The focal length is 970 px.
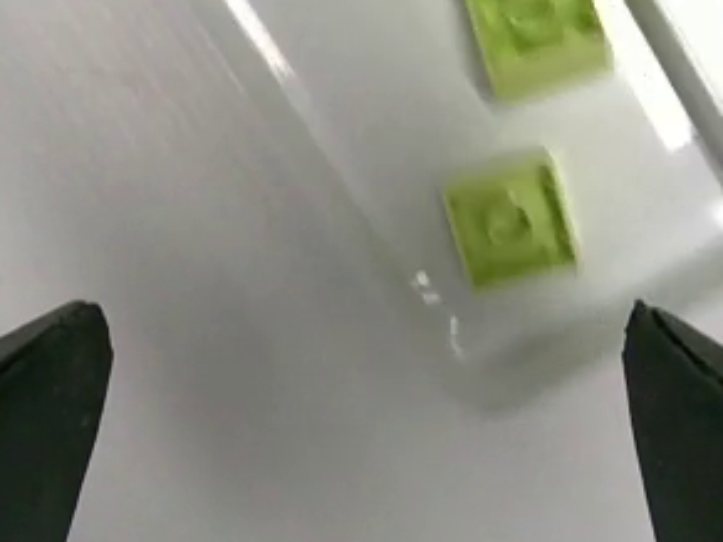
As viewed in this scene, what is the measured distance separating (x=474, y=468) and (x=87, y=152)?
158 mm

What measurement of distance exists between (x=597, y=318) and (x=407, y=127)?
83 mm

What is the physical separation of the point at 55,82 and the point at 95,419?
0.584 ft

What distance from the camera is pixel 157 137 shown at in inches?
11.74

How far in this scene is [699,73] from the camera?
0.889 feet

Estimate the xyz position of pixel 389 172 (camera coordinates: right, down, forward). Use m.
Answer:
(0.009, -0.030, 0.291)

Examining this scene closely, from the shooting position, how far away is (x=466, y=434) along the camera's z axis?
314 millimetres

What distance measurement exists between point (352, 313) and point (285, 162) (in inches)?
2.04

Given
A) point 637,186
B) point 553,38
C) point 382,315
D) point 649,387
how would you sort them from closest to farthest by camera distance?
1. point 649,387
2. point 553,38
3. point 637,186
4. point 382,315

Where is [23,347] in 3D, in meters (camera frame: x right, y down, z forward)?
(-0.042, 0.009, 0.124)

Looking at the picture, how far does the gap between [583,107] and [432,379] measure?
0.10 meters

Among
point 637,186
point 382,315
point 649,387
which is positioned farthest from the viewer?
point 382,315

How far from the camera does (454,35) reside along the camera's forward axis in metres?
0.28

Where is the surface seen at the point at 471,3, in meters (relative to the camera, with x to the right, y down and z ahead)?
(0.030, -0.072, 0.257)

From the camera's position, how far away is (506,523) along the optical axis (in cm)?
32.1

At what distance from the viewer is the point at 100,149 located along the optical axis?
0.988 feet

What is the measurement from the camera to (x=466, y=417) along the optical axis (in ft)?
1.02

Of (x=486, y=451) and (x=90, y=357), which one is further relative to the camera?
(x=486, y=451)

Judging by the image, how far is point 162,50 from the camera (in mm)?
291

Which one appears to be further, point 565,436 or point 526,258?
point 565,436

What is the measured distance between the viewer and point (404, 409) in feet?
1.03

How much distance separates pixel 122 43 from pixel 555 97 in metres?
0.13

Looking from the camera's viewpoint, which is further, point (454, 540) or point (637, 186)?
point (454, 540)
